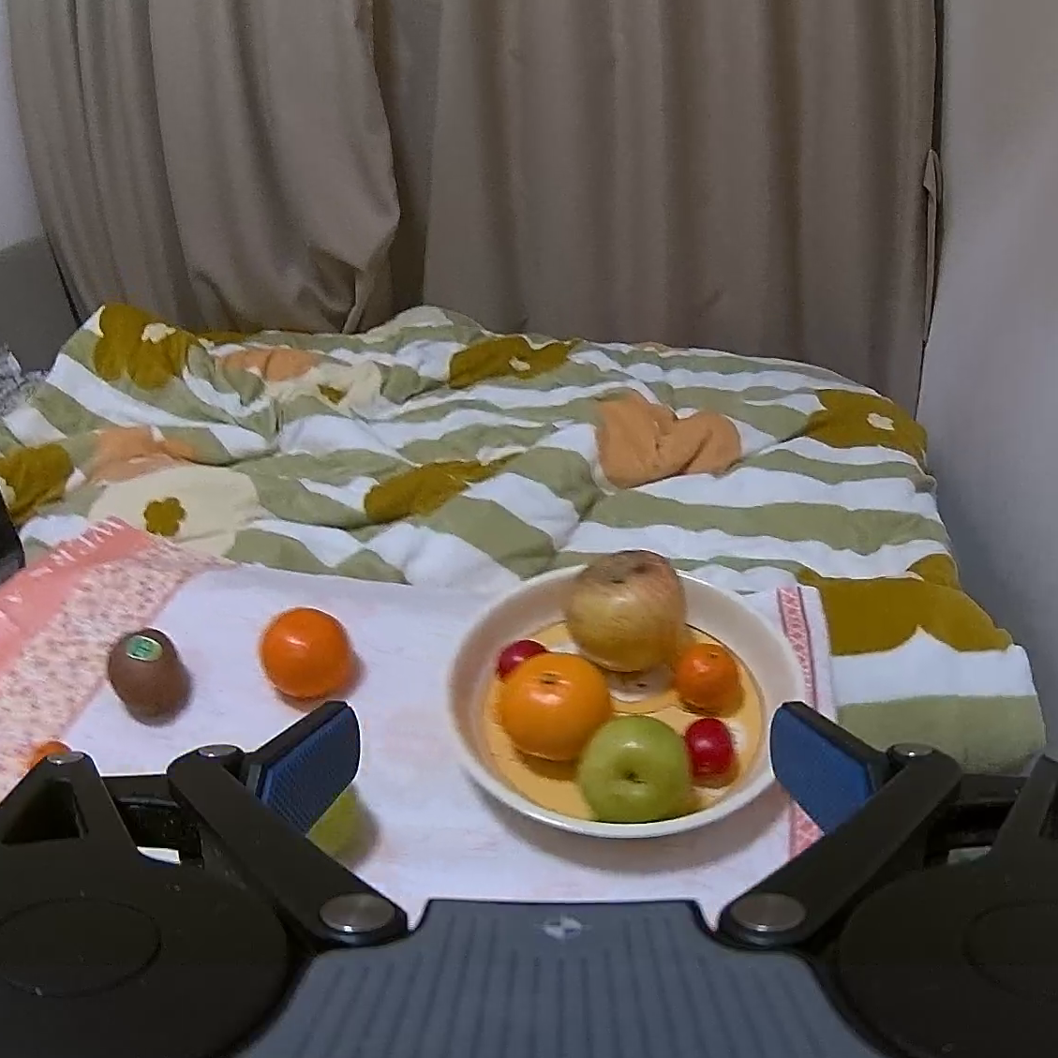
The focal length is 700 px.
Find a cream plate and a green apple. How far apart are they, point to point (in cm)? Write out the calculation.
Cream plate: pixel (537, 604), depth ≈ 44.0 cm
Green apple: pixel (635, 769), depth ≈ 30.4 cm
Difference across the image ≈ 8.0 cm
Depth difference = 44.0 − 30.4 = 13.6 cm
Total distance = √(difference across the image² + depth difference²) = √(8.0² + 13.6²) = 15.8 cm
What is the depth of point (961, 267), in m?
1.027
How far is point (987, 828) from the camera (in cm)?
7.6
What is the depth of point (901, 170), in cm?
110.6
